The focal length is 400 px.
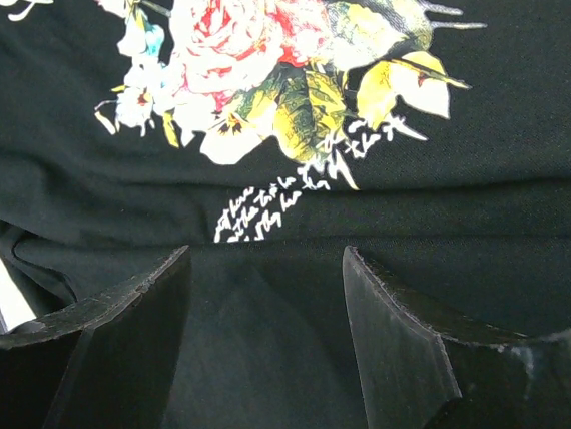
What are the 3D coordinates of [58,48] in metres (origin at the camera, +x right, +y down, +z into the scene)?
(-0.132, -0.096, 0.223)

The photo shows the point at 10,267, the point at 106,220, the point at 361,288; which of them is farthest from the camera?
the point at 10,267

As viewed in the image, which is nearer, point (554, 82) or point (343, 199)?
point (554, 82)

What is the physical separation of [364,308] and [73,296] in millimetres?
208

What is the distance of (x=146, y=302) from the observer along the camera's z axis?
0.099m

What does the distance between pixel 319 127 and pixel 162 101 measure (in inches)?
3.50

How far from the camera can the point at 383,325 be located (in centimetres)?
9.1

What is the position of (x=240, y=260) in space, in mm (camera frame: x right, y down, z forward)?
(-21, 21, 186)

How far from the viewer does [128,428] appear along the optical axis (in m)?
0.088

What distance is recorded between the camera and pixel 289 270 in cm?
17.5

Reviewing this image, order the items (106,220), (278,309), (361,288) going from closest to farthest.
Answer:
(361,288) → (278,309) → (106,220)

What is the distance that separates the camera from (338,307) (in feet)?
0.557

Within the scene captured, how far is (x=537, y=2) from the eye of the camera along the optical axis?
0.428ft

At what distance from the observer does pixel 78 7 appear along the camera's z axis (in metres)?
0.218

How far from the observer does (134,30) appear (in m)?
0.205

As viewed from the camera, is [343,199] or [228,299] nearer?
[343,199]

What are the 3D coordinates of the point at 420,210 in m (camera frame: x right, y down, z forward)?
(0.051, -0.001, 0.148)

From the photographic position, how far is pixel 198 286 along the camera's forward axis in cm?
19.1

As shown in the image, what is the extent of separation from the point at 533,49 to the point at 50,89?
0.798 ft

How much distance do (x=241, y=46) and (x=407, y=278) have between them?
0.125 meters

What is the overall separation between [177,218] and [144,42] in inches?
3.70

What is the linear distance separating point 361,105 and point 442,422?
4.70 inches

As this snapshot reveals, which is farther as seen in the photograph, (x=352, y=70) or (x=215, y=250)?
(x=215, y=250)
